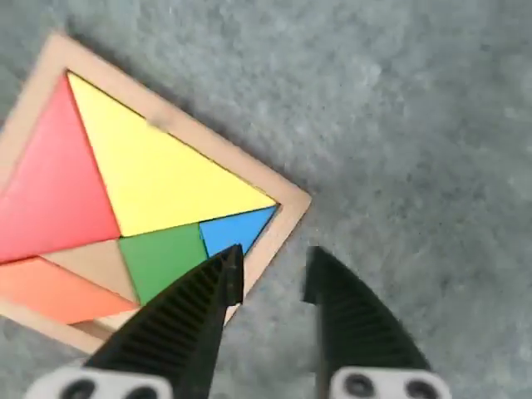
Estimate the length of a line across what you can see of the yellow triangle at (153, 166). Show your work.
Real span ≈ 4.4 cm
Edge pixels: (119, 222), (172, 137)
Span in the image = √((172 - 119)² + (222 - 137)²) = 100 px
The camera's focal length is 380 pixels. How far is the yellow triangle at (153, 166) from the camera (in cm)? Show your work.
Distance = focal length × real span / span in the image = 380 × 4.4 / 100 = 16.7 cm
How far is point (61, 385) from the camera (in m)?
0.071
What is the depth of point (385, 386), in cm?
7.4
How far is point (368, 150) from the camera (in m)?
0.176
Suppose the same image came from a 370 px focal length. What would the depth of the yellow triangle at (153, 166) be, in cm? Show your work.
Distance = focal length × real span / span in the image = 370 × 4.4 / 100 = 16.3 cm
